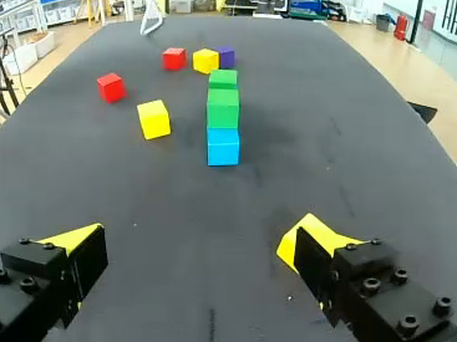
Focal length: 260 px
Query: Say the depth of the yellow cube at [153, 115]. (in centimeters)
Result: 28.2cm
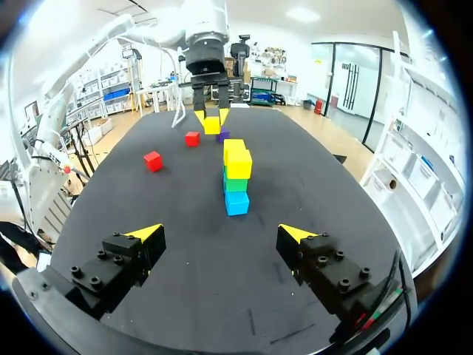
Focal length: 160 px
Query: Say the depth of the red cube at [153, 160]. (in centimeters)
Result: 30.1cm
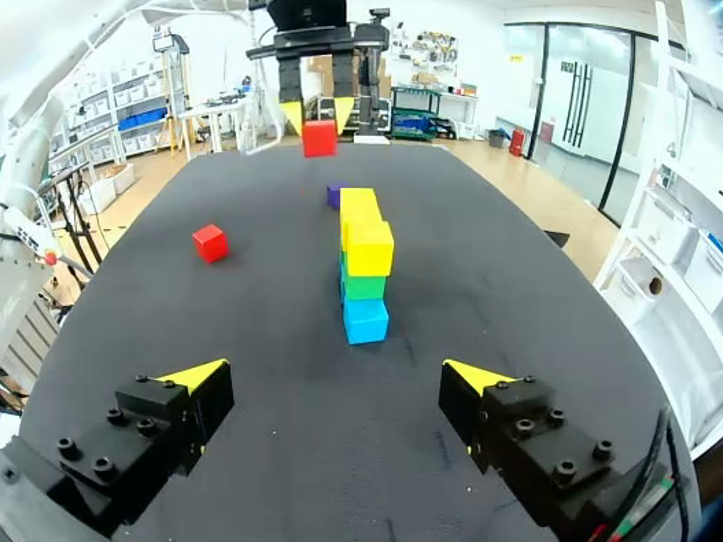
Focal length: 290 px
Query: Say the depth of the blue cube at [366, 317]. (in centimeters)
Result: 21.9cm
